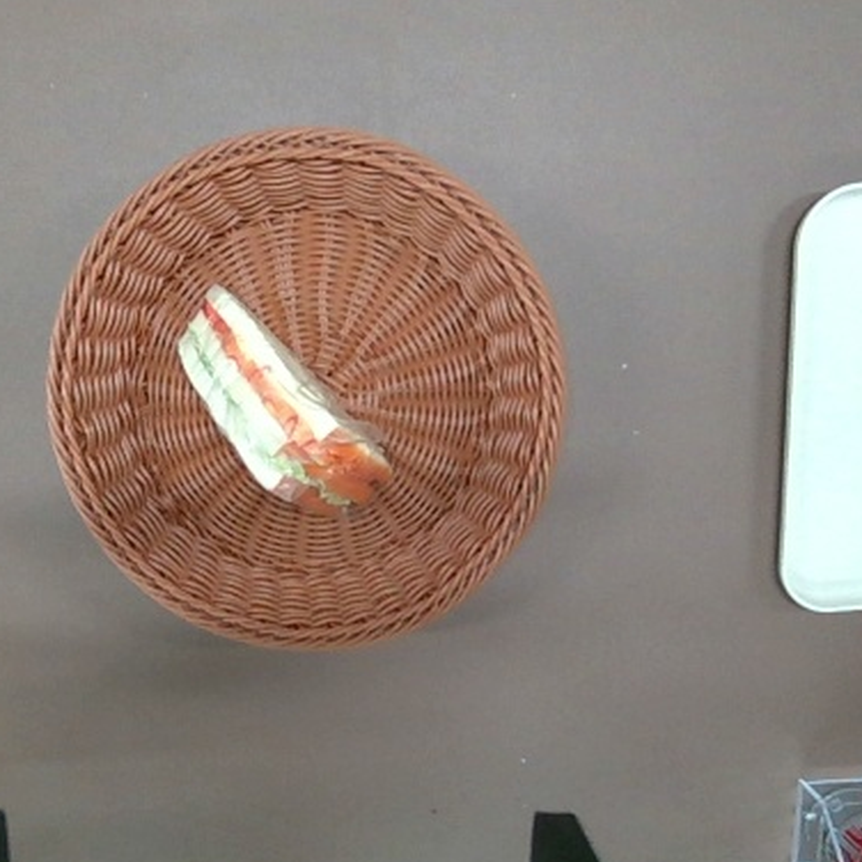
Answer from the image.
(1) Would you need to add to the sandwich's x-coordinate to reach the centre's x?
Solution: yes
(2) A puck slides from the sandwich horizontally toward the left border of the image. Will it go over the image's central vertical line?
Solution: no
